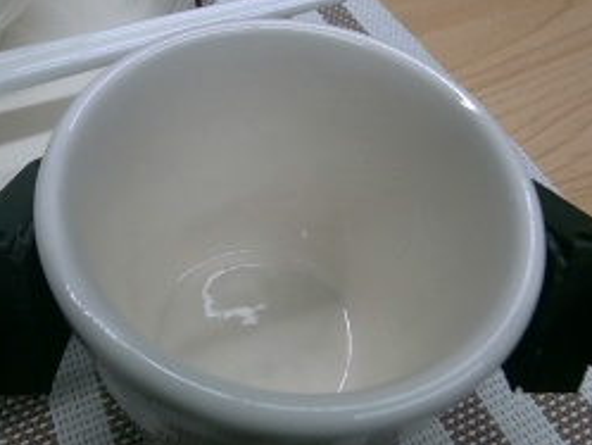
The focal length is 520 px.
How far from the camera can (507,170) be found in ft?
0.273

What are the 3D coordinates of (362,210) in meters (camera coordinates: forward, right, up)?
(0.106, 0.013, 0.002)

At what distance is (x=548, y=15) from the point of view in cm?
21.6

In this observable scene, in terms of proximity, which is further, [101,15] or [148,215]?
[101,15]

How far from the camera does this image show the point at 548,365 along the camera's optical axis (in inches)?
3.36

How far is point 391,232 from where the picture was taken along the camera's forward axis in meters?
0.103

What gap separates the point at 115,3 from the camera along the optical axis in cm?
16.8

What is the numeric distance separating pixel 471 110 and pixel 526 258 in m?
0.026

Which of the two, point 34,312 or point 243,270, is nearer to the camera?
point 34,312

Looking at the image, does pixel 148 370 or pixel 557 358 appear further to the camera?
pixel 557 358

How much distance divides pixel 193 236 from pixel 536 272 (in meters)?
0.066

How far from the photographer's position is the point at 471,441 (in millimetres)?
121

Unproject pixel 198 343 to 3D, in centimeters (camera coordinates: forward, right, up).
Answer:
(10.7, -2.1, -2.5)

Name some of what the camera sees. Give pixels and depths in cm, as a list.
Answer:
- small white cup (286, 251): 12.2 cm

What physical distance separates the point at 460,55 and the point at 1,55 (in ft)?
0.508

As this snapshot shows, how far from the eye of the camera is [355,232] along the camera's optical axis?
0.359 feet

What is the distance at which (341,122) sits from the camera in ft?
0.325

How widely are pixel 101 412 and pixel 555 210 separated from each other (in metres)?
0.098
